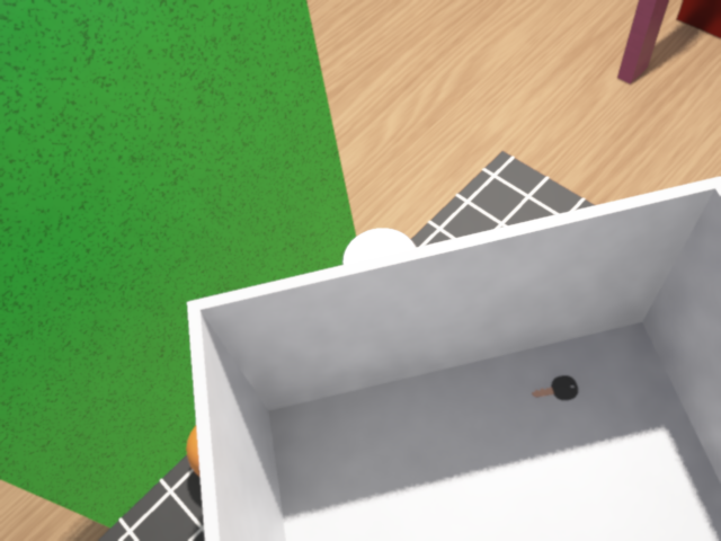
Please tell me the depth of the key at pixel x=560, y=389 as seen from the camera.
64.1 cm from the camera.
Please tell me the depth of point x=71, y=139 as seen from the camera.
76.6 cm from the camera.
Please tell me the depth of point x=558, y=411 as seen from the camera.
63.3 cm from the camera.
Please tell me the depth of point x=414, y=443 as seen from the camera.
63.3 cm from the camera.
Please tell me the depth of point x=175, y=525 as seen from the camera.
62.1 cm from the camera.
